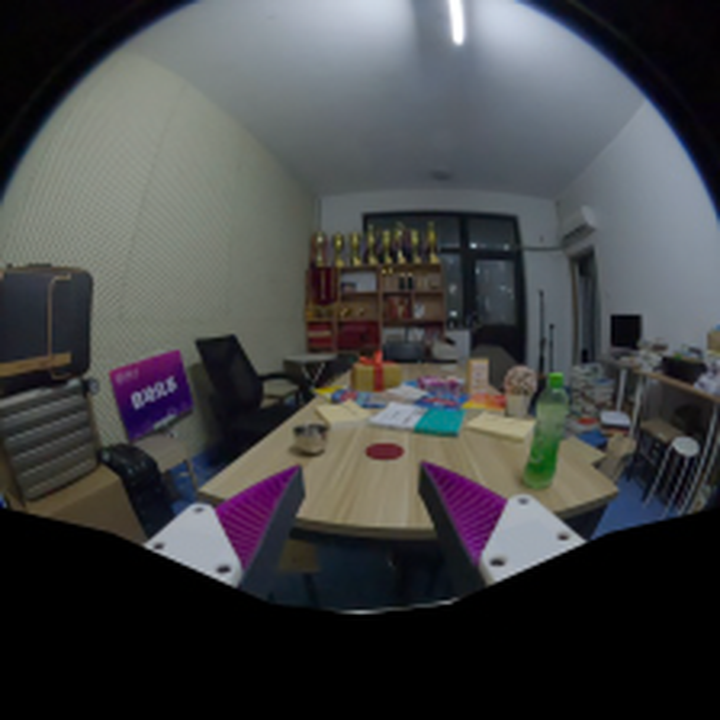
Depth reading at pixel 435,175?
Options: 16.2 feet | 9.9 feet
9.9 feet

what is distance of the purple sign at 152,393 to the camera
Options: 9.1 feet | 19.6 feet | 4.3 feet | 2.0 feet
4.3 feet

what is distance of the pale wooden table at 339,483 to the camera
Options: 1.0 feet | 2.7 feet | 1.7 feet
1.7 feet

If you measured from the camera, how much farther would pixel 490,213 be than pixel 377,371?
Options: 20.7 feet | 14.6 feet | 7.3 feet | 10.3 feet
7.3 feet

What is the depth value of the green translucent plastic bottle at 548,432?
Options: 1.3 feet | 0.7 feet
1.3 feet

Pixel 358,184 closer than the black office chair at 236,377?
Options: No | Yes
No

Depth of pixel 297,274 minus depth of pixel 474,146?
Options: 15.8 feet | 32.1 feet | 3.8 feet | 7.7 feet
3.8 feet

